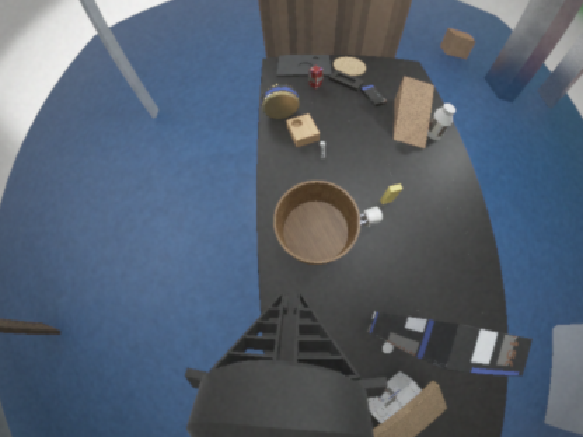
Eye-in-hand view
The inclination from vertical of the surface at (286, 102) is 1°.
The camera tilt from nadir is 19°.
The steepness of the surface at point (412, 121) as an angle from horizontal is 31°.
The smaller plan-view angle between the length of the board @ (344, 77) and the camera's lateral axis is 34°.
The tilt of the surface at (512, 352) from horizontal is 0°.
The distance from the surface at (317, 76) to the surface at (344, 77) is 97 millimeters.
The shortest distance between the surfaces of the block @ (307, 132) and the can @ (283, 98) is 22 millimeters.
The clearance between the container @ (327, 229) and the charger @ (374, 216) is 10 millimeters.
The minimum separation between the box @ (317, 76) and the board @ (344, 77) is 29 millimeters.
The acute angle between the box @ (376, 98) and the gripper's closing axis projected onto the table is 64°.
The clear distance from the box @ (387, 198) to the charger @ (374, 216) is 24 millimeters.
